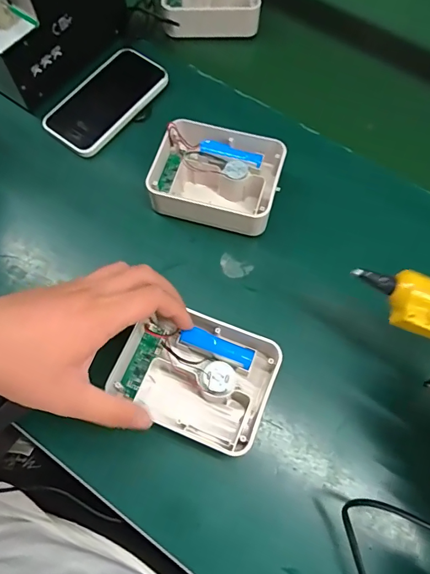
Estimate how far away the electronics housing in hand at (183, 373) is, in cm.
36.2
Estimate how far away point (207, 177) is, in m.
0.42
